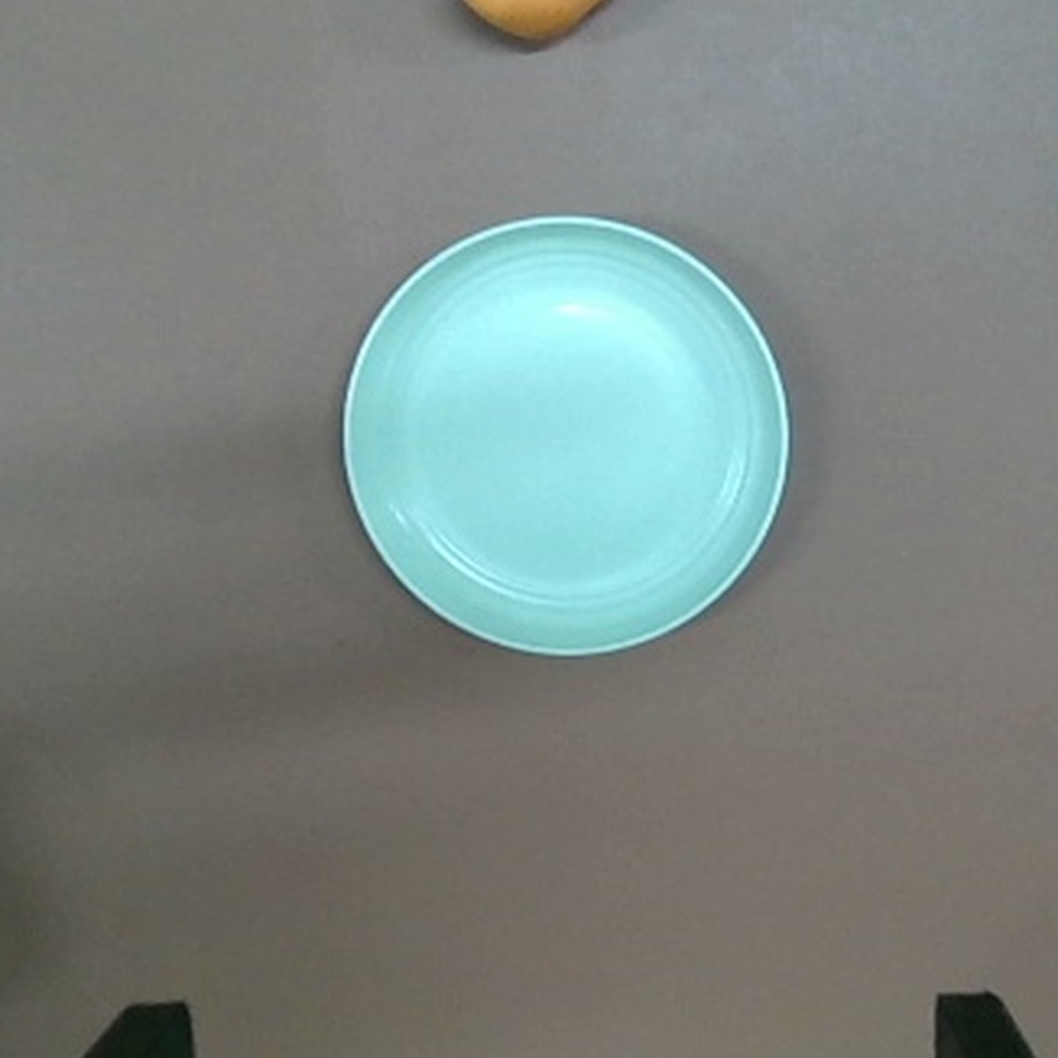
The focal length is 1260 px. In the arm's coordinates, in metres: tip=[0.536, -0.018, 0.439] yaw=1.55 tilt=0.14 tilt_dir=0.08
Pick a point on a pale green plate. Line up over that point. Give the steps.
Pale green plate: pixel (566, 404)
Going straight down, the gripper lands at: (625, 421)
Gap right in the image ≈ -0.027 m
Gap up in the image ≈ 0.008 m
Image right, in the arm's axes = (cos(yaw), sin(yaw)) = (cos(1.55), sin(1.55)) = (0.021, 1.000)
Image up, in the arm's axes = (-sin(yaw), cos(yaw)) = (-1.000, 0.021)
Move = gap right * image right + gap up * image up = -0.027 * (0.021, 1.000) + 0.008 * (-1.000, 0.021) = (-0.009, -0.027) m
New position = tip + move = (0.536, -0.018) + (-0.009, -0.027) = (0.527, -0.045) m
Length of the move = sqrt((-0.009)^2 + (-0.027)^2) = 0.028 m
Lined up already (within 0.02 m)? 0.028 >= 0.02, so no
